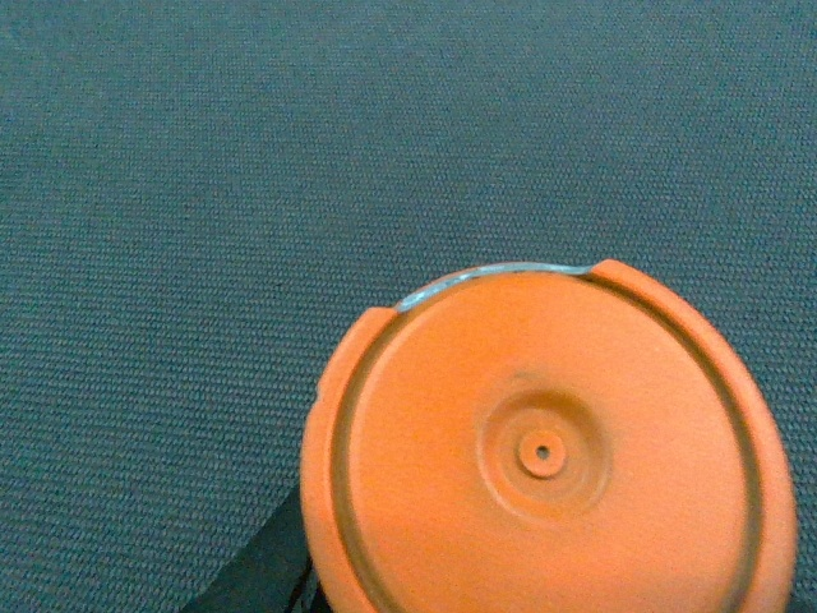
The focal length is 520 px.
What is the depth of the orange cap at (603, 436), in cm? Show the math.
Actual size ≈ 5.8 cm
Edges: (304, 436), (778, 436)
Apparent size = 778 − 304 = 474 px
Depth = focal length × actual size ÷ apparent size = 520 × 5.8 ÷ 474 = 6.4 cm
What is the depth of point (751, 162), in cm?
15.4
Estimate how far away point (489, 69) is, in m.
0.18
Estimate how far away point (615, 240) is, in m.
0.15
